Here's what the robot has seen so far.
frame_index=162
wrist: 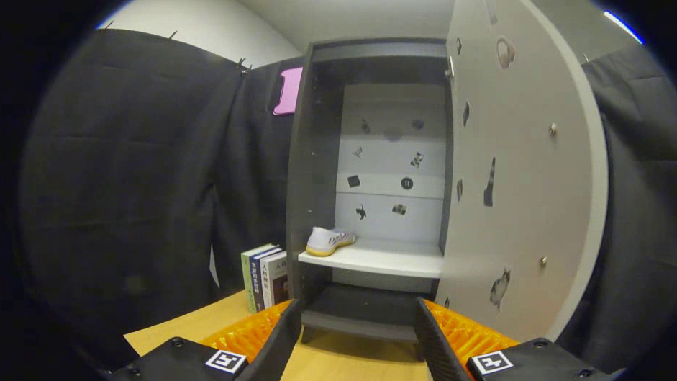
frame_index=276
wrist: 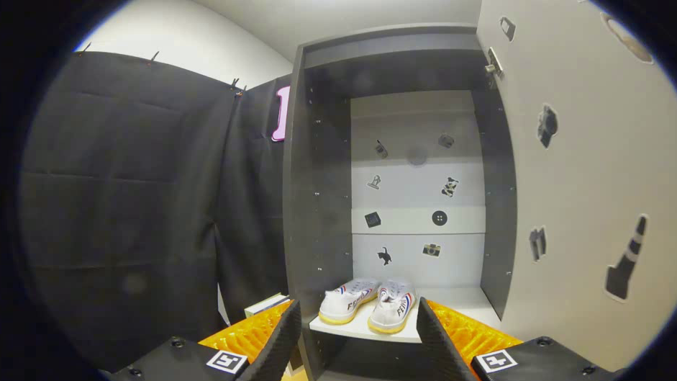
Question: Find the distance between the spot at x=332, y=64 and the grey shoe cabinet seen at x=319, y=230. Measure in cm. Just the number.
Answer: 38.7

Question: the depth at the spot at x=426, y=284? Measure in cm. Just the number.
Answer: 53.4

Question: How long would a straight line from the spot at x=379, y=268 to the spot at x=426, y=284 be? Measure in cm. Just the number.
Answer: 13.5

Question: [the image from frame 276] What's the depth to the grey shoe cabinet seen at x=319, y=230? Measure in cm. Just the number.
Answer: 46.3

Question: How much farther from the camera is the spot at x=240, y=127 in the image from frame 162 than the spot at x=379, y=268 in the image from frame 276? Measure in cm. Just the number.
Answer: 32.8

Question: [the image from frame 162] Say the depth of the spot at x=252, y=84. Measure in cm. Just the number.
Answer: 96.3

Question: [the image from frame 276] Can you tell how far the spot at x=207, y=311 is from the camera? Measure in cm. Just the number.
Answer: 79.6

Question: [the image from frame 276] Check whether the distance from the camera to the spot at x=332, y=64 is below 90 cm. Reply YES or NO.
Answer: YES

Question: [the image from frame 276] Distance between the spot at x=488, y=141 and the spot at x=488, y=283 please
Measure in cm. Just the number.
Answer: 36.9

